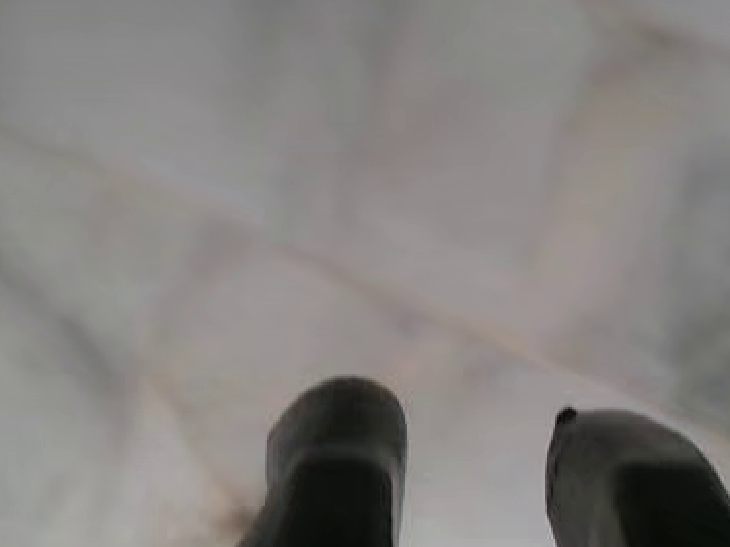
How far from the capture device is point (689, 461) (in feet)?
0.253

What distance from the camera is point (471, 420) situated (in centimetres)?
64.1

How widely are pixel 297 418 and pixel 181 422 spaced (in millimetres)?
633

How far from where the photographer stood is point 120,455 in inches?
29.04

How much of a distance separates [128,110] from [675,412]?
1.778 feet

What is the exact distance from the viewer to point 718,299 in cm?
59.7

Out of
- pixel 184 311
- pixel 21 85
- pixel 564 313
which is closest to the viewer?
pixel 564 313

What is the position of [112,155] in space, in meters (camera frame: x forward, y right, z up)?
(0.783, -0.229, 0.106)

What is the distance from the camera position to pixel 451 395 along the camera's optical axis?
0.644 metres

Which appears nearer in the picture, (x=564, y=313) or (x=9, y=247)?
(x=564, y=313)

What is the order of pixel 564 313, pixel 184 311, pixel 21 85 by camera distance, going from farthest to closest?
1. pixel 21 85
2. pixel 184 311
3. pixel 564 313

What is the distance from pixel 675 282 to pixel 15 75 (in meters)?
0.630

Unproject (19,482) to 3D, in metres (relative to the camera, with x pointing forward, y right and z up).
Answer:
(0.780, -0.320, -0.194)

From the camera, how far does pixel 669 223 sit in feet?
1.985

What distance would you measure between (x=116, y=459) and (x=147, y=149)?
0.277 meters

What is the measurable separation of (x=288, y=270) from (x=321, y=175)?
0.263ft

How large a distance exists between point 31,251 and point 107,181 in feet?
0.324

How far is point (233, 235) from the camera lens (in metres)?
0.708

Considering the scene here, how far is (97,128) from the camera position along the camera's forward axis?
2.607 feet

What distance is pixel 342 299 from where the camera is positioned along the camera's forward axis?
666mm

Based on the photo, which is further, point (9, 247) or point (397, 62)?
point (9, 247)

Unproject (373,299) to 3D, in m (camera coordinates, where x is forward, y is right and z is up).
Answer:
(0.659, 0.007, -0.021)

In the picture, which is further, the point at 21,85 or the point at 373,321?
the point at 21,85
